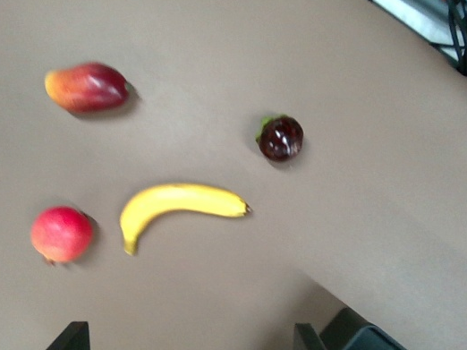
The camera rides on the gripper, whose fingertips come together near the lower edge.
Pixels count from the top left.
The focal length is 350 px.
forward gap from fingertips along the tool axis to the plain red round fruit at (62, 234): 30.7 centimeters.
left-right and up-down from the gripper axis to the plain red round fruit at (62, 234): 19.6 centimeters to the left and 0.3 centimeters up.
